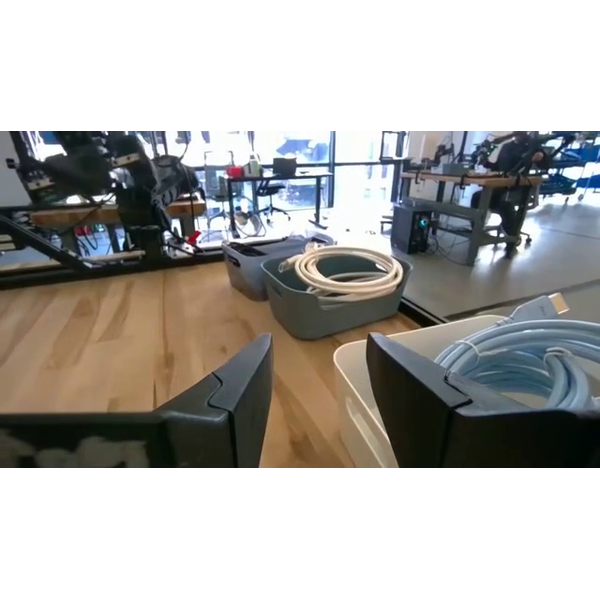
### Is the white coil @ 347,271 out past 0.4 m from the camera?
Yep.

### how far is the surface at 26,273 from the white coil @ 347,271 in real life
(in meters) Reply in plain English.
~0.65 m

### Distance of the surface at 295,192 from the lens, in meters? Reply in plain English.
Approximately 4.28 m.

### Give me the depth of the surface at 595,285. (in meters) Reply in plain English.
2.69 m, roughly.

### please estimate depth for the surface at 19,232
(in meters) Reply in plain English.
Depth: 0.58 m.

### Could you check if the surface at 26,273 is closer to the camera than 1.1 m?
Yep.

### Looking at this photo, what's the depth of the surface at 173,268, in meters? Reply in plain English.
Estimated at 0.69 m.

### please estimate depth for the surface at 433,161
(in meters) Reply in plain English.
Its depth is about 3.66 m.

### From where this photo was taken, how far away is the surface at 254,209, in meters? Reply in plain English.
It's 4.00 m away.

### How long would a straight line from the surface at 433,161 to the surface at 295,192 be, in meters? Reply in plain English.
Approximately 1.79 m.

